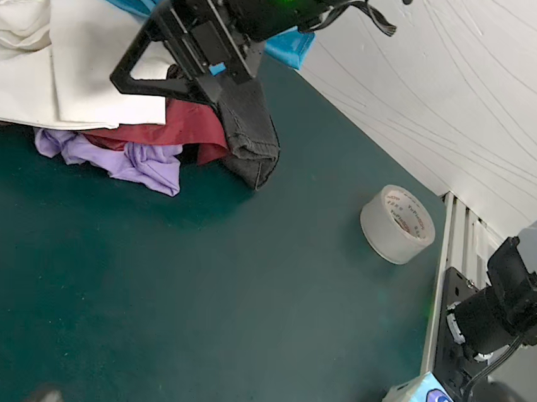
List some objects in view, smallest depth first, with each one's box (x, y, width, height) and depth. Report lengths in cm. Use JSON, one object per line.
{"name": "purple cloth", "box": [35, 128, 147, 68], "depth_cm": 41.6}
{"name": "white tape roll", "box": [360, 185, 75, 79], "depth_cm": 57.2}

